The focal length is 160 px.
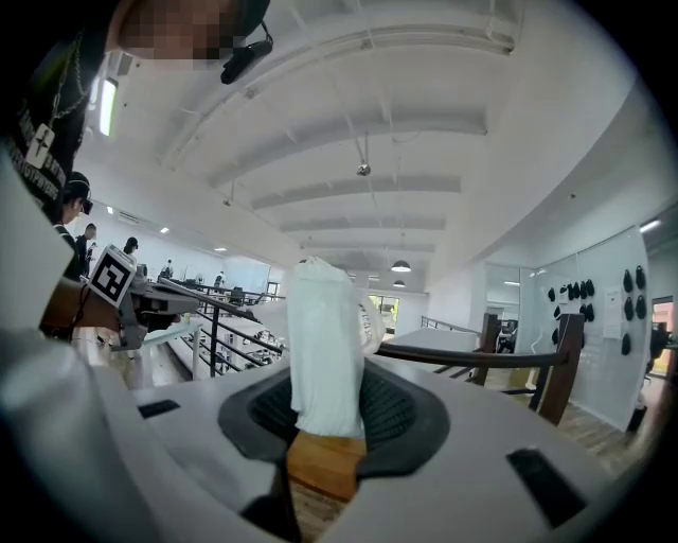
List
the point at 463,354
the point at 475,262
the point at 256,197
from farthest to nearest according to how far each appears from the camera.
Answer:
the point at 256,197
the point at 475,262
the point at 463,354

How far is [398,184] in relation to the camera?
2.961 meters

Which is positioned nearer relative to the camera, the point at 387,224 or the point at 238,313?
the point at 238,313

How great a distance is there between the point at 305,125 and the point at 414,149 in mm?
1742

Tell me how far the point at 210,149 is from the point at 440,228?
18.557 ft

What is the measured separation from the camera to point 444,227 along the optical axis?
384.2 cm

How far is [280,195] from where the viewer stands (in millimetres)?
3873

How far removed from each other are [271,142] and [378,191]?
7.367ft

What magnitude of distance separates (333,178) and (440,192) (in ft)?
7.546

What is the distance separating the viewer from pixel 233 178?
2.862 m

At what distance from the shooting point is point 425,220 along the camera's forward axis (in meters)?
4.023

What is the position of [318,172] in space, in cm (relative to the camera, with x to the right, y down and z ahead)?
(-43.4, -207.8, 296.7)

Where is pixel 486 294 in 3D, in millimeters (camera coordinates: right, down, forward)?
(2807, 402, 2405)

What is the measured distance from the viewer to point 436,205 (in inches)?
129.95

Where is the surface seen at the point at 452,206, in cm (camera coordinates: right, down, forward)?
(268.8, -158.8, 317.2)

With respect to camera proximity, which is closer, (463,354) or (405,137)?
(463,354)

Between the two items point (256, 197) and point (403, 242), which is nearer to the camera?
point (256, 197)

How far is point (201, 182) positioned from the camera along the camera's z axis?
298.5 cm

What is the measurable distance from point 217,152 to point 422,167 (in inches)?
152.98

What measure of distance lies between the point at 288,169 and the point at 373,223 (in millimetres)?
2681

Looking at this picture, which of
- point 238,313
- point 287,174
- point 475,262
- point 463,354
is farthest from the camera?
point 287,174

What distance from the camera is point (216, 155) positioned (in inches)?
89.97

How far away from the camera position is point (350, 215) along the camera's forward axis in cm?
449.8
